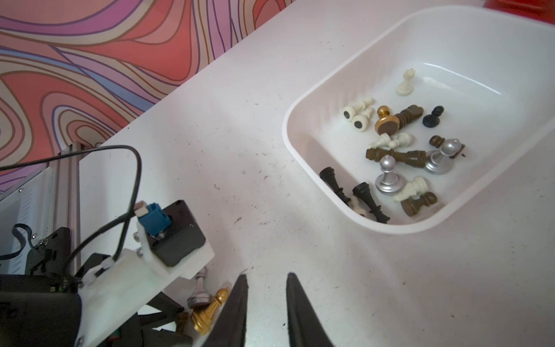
Wiping the photo from its right edge toward its left edge, which gets reached sooner, the white pawn @ (403, 89) or the toppled gold pawn @ (201, 317)?

the white pawn

Were the white pawn @ (403, 89) swapped with the toppled gold pawn @ (201, 317), would the white pawn @ (403, 89) move toward the right side of the frame?

no

Counting everything to the gripper's right as seen by the camera, is the silver pawn @ (390, 182) one of the things counted?

yes

